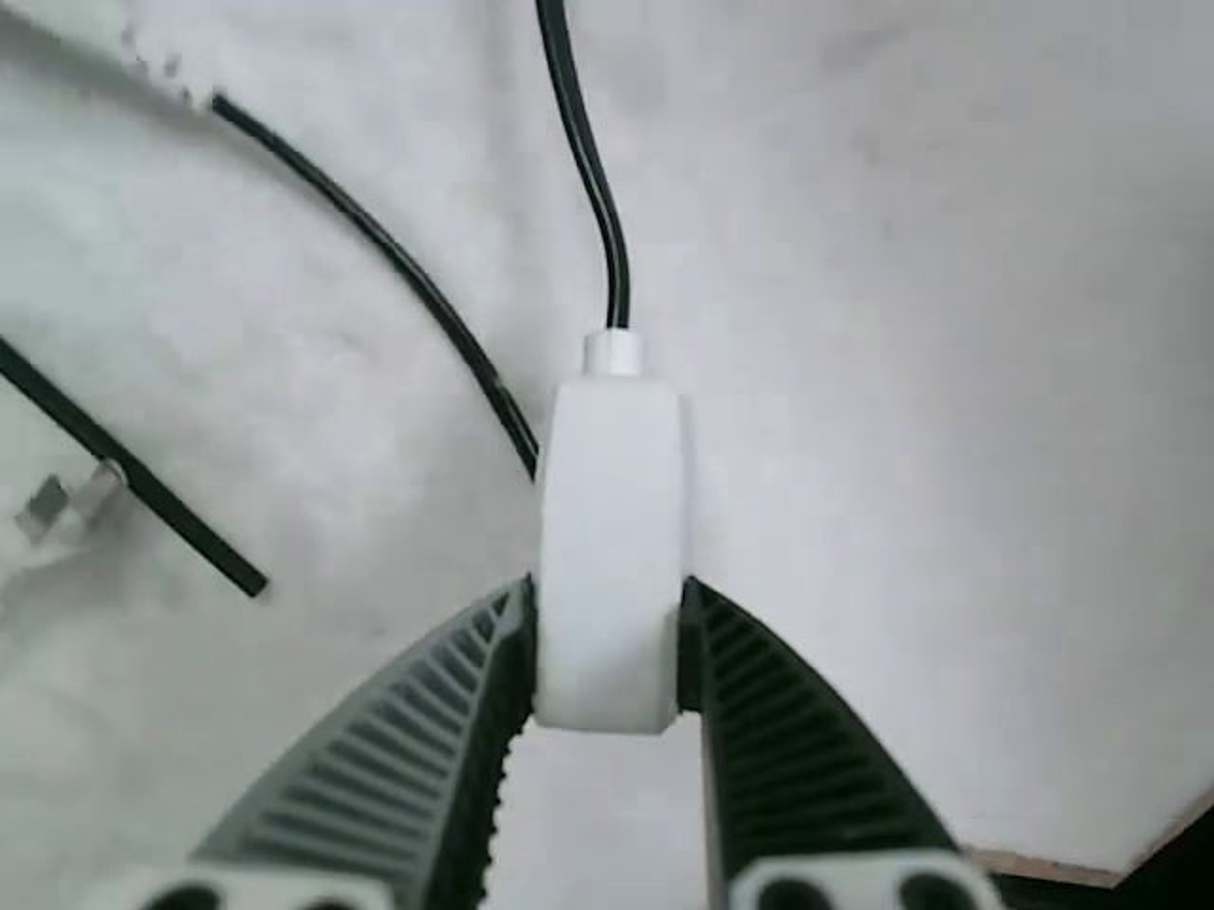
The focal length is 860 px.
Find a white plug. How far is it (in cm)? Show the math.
Position in the image: (607, 493)
Opposite edges: (603, 732), (624, 377)
Size in pixels = sqrt((624 - 603)**2 + (732 - 377)**2) = 356 px
Actual size ~ 5.1 cm
Distance = focal length * actual size / size in pixels = 860 * 5.1 / 356 = 12.3 cm
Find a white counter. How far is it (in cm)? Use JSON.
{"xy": [949, 380], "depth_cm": 16.3}
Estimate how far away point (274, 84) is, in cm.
15.0
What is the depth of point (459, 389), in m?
0.17
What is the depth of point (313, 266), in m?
0.16
